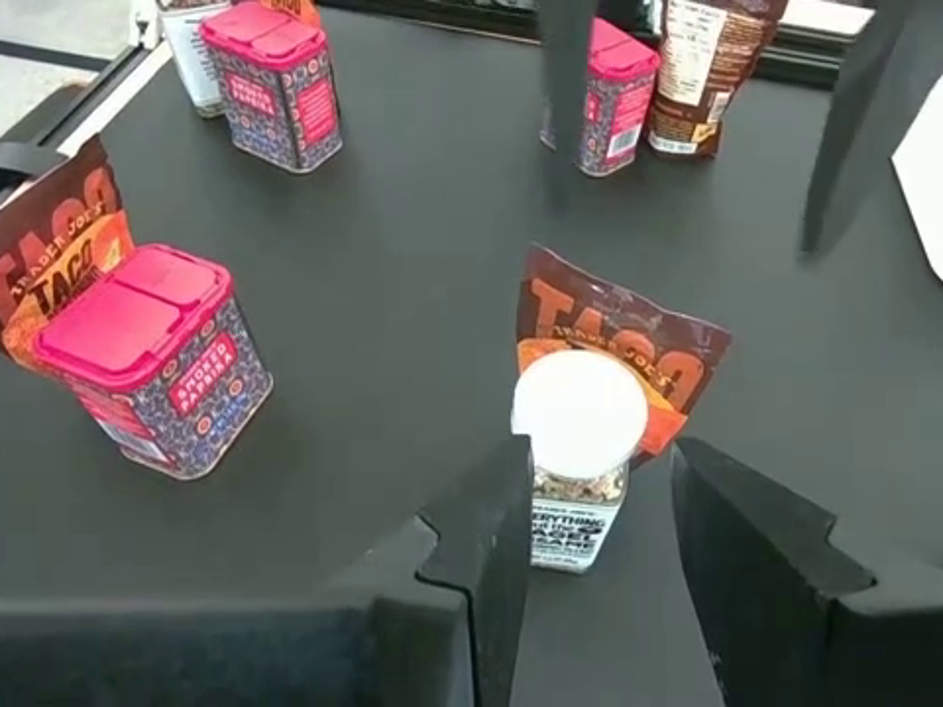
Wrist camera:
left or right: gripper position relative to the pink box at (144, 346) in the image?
Right.

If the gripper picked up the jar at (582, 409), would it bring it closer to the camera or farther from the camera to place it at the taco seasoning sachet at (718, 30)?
Farther.

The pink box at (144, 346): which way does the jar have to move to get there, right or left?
Left.

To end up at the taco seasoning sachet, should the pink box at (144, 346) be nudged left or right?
Right.

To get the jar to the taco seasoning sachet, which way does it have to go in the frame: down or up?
Up.

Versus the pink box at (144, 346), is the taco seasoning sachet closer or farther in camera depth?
Farther.

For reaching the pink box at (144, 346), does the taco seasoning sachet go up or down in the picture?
Down.

